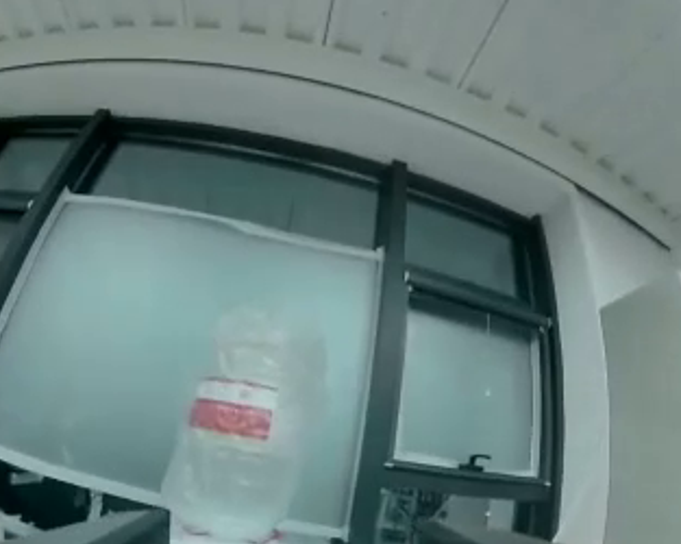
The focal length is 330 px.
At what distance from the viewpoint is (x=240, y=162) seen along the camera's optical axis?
1.720 m

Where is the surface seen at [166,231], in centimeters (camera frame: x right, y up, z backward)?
(-75.1, 20.5, -134.5)

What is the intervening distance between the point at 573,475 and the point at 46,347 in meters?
2.256

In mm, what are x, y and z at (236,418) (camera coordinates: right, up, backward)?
(-177, -248, -501)

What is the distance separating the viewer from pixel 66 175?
127.8 cm

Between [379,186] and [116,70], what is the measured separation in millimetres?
1465

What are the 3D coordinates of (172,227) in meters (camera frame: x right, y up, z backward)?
(-0.727, 0.224, -1.363)

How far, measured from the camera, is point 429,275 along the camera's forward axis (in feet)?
4.809

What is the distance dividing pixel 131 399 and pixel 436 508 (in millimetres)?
1313

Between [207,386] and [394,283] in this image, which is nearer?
[207,386]

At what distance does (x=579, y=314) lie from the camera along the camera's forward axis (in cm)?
141.8

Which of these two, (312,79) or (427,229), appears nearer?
(312,79)

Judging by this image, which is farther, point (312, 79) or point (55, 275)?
point (312, 79)

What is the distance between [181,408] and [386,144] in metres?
1.525

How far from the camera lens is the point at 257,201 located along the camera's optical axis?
161.9 cm

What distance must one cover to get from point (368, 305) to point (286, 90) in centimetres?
105.1

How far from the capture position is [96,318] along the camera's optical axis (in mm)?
1081

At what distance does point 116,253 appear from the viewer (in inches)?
48.65

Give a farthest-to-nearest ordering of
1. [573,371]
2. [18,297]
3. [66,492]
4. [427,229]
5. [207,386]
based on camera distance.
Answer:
[427,229] > [573,371] > [18,297] > [66,492] > [207,386]

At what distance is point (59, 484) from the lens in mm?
788

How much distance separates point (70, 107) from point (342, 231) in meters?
1.690

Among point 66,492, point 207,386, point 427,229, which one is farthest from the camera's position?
point 427,229

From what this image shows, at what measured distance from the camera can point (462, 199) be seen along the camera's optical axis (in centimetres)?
184.2
